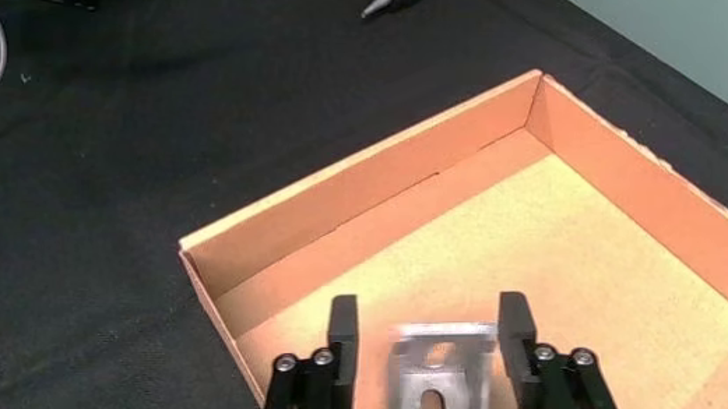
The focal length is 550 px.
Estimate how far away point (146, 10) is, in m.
0.374
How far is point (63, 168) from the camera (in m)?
0.275
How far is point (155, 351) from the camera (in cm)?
21.6
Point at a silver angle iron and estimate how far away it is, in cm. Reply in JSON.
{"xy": [435, 384], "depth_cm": 20.8}
